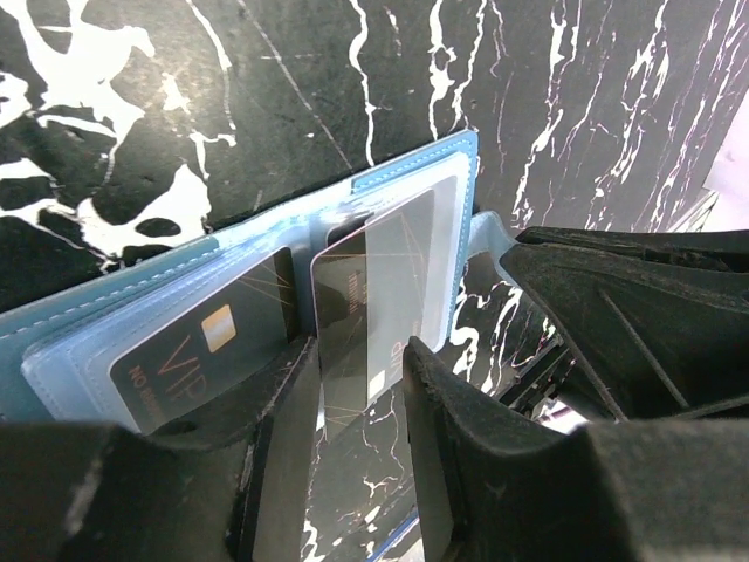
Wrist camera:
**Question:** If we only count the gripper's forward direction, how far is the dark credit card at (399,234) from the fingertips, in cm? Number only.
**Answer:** 2.8

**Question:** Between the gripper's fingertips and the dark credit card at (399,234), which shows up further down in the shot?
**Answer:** the gripper's fingertips

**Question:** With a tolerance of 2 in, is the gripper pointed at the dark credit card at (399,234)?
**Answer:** yep

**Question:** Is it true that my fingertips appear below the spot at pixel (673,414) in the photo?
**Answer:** nope

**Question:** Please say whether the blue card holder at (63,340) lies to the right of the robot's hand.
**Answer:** nope

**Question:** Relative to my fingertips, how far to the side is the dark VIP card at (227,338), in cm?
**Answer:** 3.4 left

